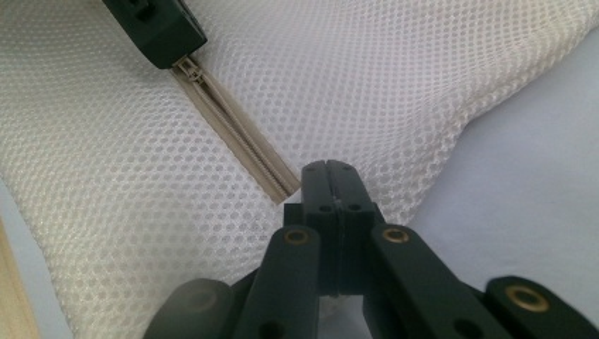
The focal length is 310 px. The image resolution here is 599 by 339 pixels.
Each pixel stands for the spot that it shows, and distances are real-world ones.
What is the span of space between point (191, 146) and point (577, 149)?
155 mm

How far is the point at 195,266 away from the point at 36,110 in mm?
88

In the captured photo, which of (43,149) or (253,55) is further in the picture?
(253,55)

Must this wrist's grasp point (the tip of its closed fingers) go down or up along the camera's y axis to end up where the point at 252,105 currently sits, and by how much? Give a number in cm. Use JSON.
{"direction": "up", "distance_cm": 3.2}

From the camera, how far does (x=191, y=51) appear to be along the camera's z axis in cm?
13.4

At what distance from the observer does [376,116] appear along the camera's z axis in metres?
0.120

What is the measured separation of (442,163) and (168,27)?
114mm

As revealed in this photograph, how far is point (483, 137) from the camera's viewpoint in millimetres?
134

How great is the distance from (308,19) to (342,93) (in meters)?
0.067

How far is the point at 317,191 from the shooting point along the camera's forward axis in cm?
8.2

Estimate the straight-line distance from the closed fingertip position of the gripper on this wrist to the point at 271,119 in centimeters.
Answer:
3.1

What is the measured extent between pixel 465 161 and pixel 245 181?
3.63 inches

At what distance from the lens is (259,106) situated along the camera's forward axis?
123 mm

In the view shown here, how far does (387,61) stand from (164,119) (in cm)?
10.3

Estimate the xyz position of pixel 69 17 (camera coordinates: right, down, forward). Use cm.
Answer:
(-10.6, -7.0, 14.1)

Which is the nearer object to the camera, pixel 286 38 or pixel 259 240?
pixel 259 240

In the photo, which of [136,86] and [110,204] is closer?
[110,204]

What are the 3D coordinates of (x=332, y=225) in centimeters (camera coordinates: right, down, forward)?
(0.8, 1.3, 7.3)

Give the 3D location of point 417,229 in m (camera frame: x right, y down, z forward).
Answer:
(0.043, 0.022, 0.110)

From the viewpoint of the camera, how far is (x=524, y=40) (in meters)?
0.142

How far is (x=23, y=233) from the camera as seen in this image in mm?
110

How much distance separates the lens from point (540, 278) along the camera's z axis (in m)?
0.103

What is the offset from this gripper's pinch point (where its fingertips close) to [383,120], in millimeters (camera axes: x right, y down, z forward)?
(24, -25, 6)

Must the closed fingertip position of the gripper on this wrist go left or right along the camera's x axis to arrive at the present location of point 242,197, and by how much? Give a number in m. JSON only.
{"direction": "left", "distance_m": 0.026}

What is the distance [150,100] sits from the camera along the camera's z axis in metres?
0.127
